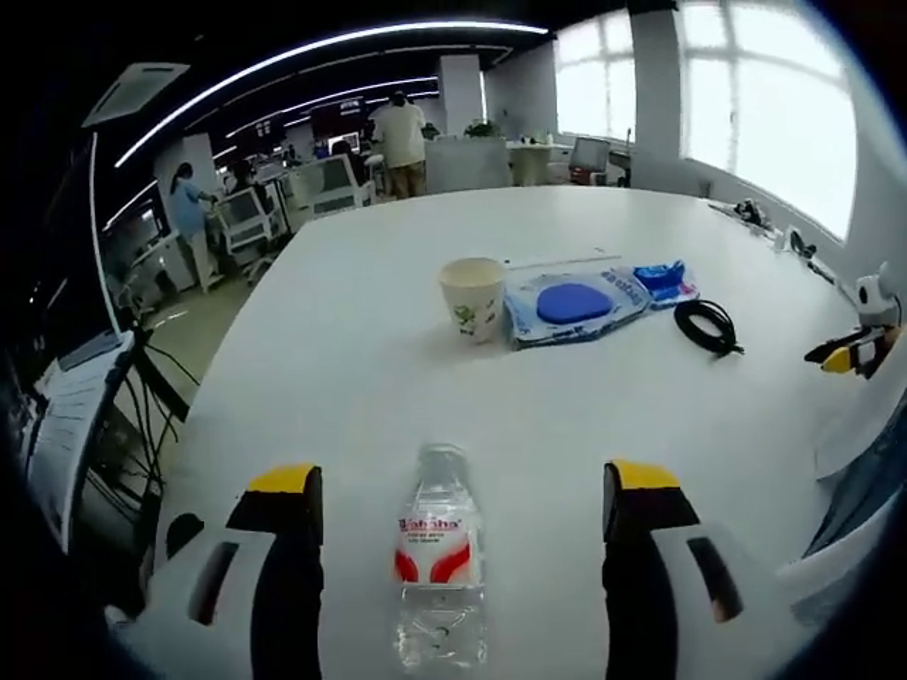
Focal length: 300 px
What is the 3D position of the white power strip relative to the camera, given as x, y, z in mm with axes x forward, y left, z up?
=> (488, -180, 131)
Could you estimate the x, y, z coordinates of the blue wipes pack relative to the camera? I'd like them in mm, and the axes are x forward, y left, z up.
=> (366, -138, 38)
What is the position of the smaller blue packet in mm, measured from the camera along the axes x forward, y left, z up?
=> (392, -304, 91)
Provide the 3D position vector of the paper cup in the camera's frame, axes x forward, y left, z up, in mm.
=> (296, -9, 40)
